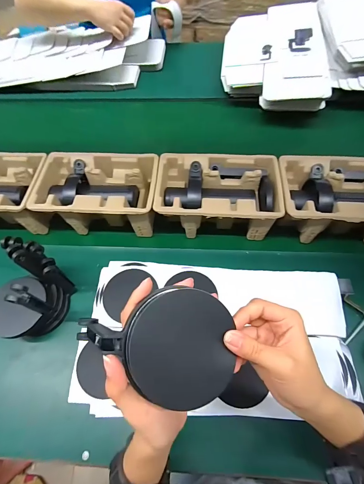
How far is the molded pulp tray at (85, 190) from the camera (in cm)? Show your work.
Endpoints: (32, 191), (154, 195)
True size: about 25.0 cm
Size in the image = sqrt((154 - 32)^2 + (195 - 191)^2) = 122 px
Focal length: about 270 px
Distance from the camera = focal length * true size / size in the image = 270 * 25.0 / 122 = 55.3 cm
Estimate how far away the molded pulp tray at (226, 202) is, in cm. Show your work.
Endpoints: (153, 197), (284, 200)
True size: about 25.8 cm
Size in the image = sqrt((284 - 153)^2 + (200 - 197)^2) = 131 px
Distance from the camera = focal length * true size / size in the image = 270 * 25.8 / 131 = 53.2 cm
